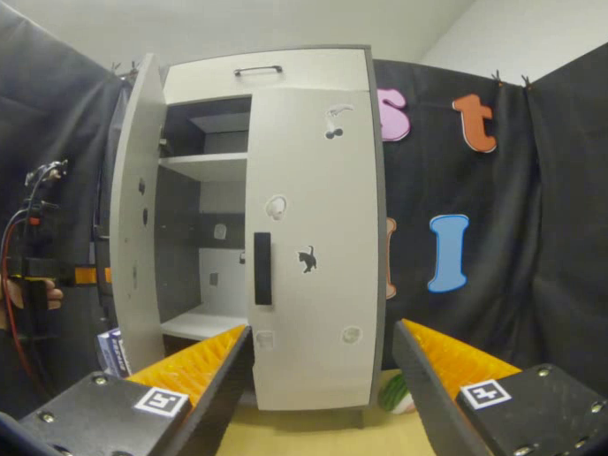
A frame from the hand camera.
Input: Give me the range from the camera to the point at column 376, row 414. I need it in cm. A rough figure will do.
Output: 62 centimetres.
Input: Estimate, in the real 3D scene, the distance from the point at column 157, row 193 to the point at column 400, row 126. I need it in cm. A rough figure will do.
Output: Somewhere around 83 centimetres.
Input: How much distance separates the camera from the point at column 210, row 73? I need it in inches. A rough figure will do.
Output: Somewhere near 25 inches.
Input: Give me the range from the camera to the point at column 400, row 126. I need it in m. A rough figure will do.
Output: I'd estimate 0.92 metres.
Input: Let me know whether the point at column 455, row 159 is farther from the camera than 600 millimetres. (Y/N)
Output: Y
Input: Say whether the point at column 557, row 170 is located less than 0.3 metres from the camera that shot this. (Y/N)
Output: N
